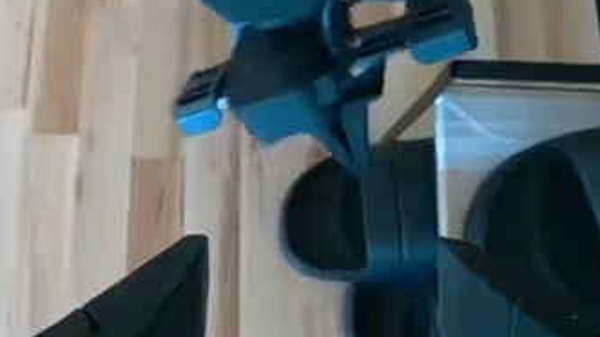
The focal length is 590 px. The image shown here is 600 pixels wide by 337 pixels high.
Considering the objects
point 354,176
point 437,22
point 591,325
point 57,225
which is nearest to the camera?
point 591,325

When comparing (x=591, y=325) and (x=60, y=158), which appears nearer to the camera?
(x=591, y=325)

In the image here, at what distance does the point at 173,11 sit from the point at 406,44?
267mm

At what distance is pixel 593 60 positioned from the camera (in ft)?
1.704

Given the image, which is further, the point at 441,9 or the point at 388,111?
the point at 388,111

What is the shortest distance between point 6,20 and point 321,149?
29.0 centimetres

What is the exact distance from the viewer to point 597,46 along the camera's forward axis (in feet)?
1.713

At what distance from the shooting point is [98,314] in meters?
0.071

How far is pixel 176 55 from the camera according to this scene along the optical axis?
0.493 m

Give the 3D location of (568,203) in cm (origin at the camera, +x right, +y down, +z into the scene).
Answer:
(13.5, 1.8, 30.0)

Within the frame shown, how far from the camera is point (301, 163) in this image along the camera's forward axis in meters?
0.480

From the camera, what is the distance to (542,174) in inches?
12.11

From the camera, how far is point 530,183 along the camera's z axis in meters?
0.308

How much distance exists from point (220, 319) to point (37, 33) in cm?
28.4

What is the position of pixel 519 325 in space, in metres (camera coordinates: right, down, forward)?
(0.028, 0.020, 0.077)

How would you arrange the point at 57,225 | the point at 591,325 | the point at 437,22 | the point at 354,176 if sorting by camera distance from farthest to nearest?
1. the point at 57,225
2. the point at 354,176
3. the point at 437,22
4. the point at 591,325

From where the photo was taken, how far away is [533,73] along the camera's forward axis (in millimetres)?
321

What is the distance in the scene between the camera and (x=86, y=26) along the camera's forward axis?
49.2 cm

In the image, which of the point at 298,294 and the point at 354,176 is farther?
the point at 298,294

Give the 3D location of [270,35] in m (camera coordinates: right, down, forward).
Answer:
(-0.014, -0.062, 0.274)

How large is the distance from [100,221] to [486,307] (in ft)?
1.368

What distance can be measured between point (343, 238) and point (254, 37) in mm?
173
